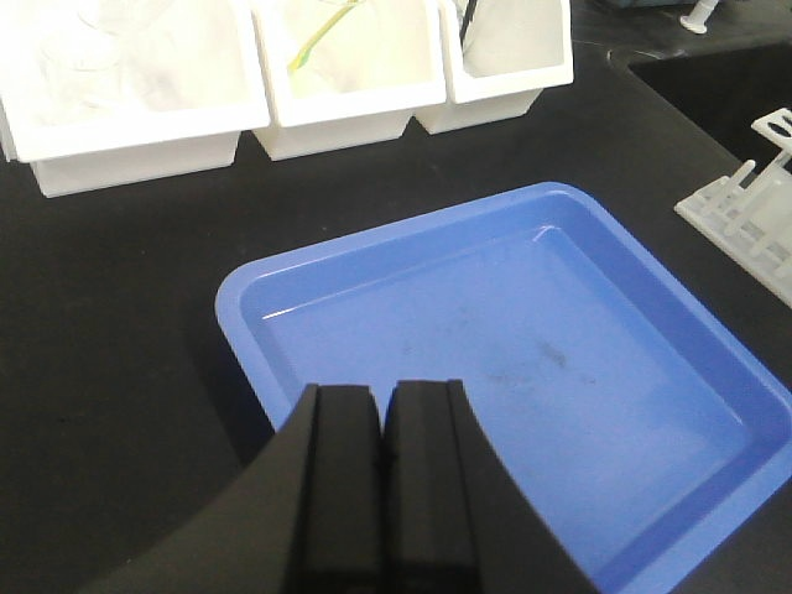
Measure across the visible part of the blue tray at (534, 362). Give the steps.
True size ≈ 31.5 cm
Opposite edges: (305, 248), (779, 485)
Size in pixels = √((779 − 305)² + (485 − 248)²) = 530 px
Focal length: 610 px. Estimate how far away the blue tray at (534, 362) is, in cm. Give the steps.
Distance = focal length × true size ÷ size in pixels = 610 × 31.5 ÷ 530 = 36.3 cm
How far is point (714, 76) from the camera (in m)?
0.939
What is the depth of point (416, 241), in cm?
42.7
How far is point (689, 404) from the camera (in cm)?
42.5
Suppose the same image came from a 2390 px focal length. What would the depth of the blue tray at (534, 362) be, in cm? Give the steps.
Distance = focal length × true size ÷ size in pixels = 2390 × 31.5 ÷ 530 = 142.0 cm
